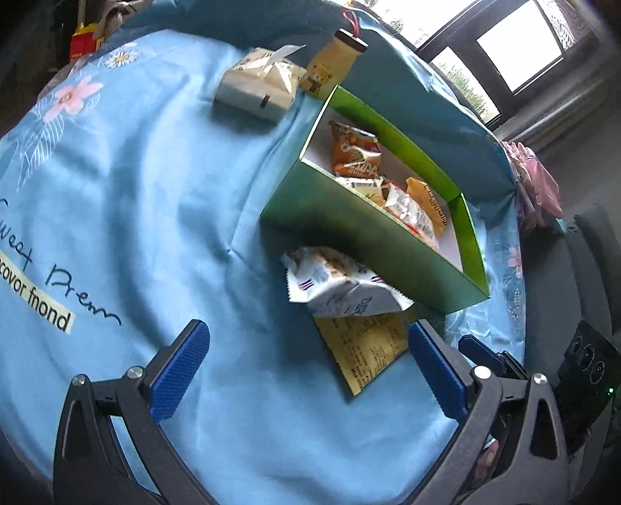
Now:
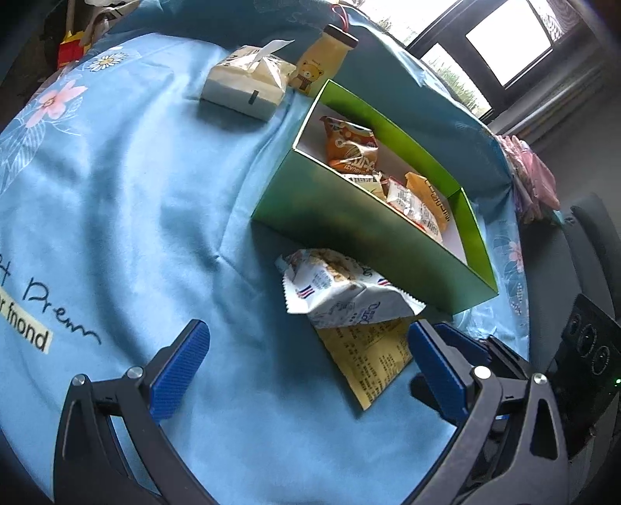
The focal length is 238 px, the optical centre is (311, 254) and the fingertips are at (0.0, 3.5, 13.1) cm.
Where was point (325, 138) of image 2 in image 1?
[331, 142]
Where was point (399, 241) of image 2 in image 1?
[394, 243]
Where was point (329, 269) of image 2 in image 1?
[327, 266]
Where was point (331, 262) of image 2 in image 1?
[330, 259]
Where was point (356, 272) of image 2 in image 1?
[352, 270]
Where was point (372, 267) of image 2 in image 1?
[367, 265]
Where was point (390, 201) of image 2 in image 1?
[388, 205]
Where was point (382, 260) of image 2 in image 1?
[377, 259]
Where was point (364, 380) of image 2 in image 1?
[355, 368]
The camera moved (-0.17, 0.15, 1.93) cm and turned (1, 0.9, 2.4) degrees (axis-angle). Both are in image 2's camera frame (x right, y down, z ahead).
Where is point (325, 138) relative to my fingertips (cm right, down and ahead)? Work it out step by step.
In image 1: (331, 142)
Lens distortion: small
Corrected for the turn = (331, 142) rotated by (-1, -0.9, -2.4) degrees = (323, 146)
Parallax in y = 146 - 138 = 8 px, too small to triangulate
Depth by eye ≈ 27.6 cm
Right of the camera ≈ 1.7 cm
Down from the camera ≈ -14.7 cm
From the fingertips = (right, down, depth) - fingertips = (1.7, -14.7, 27.6) - (0.0, 3.5, 13.1) = (1.7, -18.2, 14.5) cm
Would the fingertips close on that exact spot? no
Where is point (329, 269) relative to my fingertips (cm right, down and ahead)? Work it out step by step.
In image 1: (327, 266)
Lens distortion: small
Corrected for the turn = (327, 266) rotated by (-1, -0.9, -2.4) degrees = (324, 270)
Parallax in x = 324 - 329 = -5 px, too small to triangulate
Depth by eye ≈ 13.2 cm
Right of the camera = (x - centre x) * depth / focal length = (329 - 311) * 13.2 / 238 = 1.0 cm
Down from the camera = (y - centre y) * depth / focal length = (269 - 254) * 13.2 / 238 = 0.8 cm
From the fingertips = (right, down, depth) - fingertips = (1.0, 0.8, 13.2) - (0.0, 3.5, 13.1) = (1.0, -2.7, 0.1) cm
Would the fingertips close on that exact spot? no
